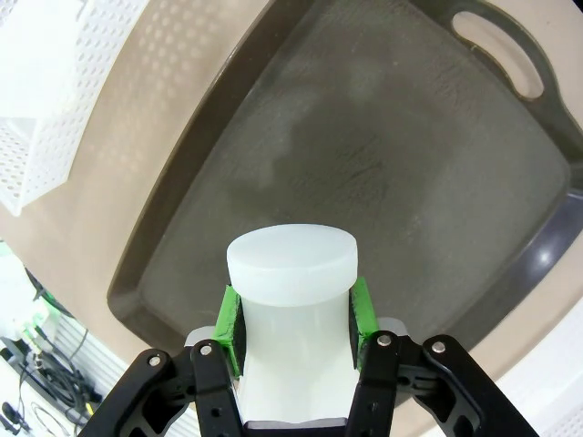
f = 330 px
distance from the spot at (469, 66) to the spot at (323, 86) in centimetres?
10.7 cm

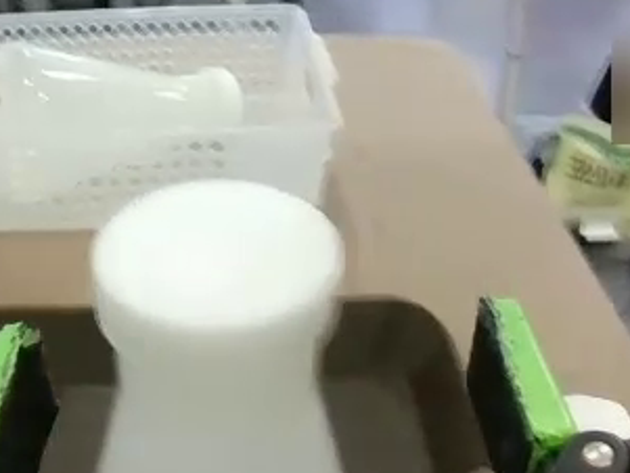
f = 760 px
distance from the spot at (576, 19) to the spot at (149, 356) in centimetres?
377.2 cm

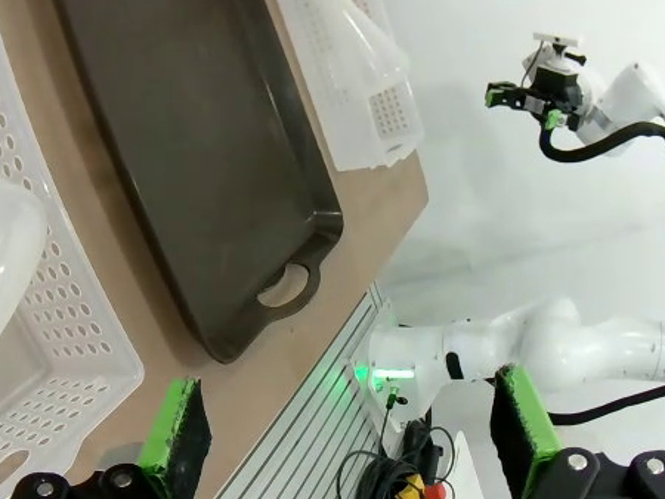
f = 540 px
distance from the spot at (82, 375) to the spot at (302, 118) in centimetres?
39.8 cm

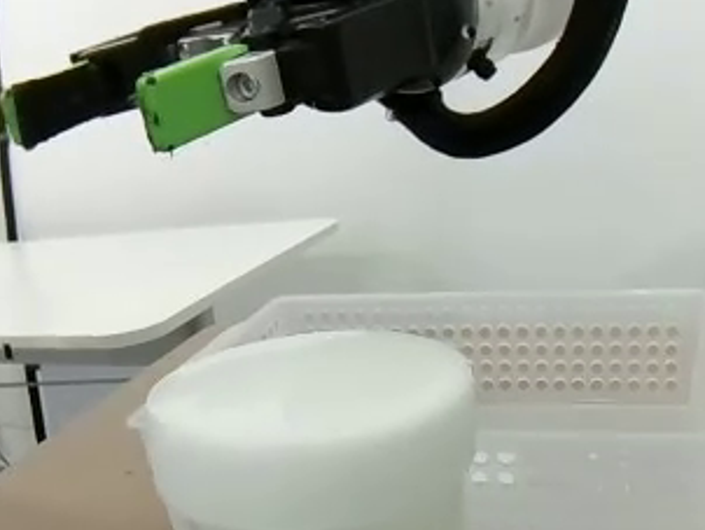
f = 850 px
distance from the spot at (496, 314) to the spot at (412, 208) in centimetres?
96.5 cm

